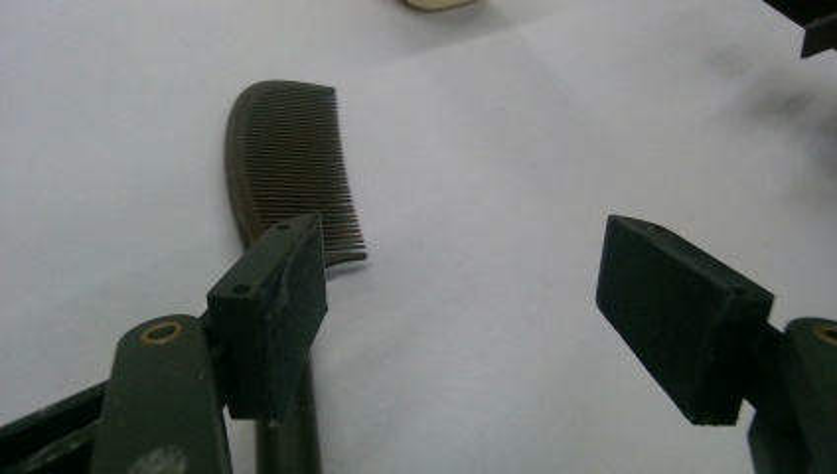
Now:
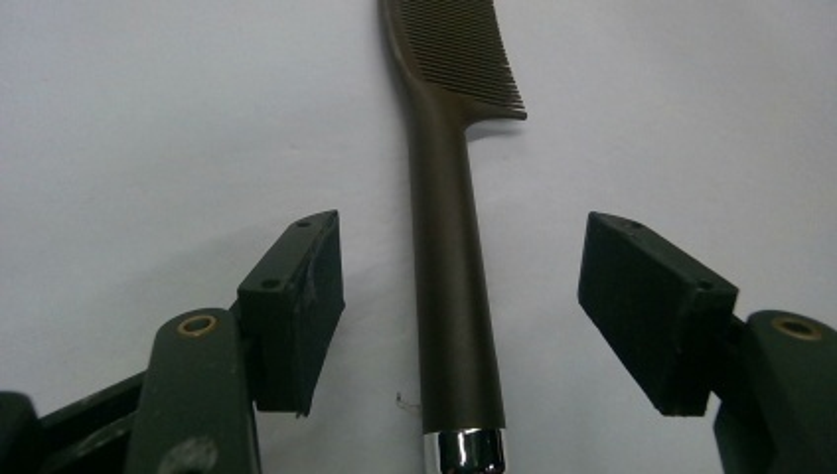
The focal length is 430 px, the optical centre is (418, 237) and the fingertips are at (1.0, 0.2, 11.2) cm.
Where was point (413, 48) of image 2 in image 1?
[251, 190]
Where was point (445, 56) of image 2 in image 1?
[285, 193]
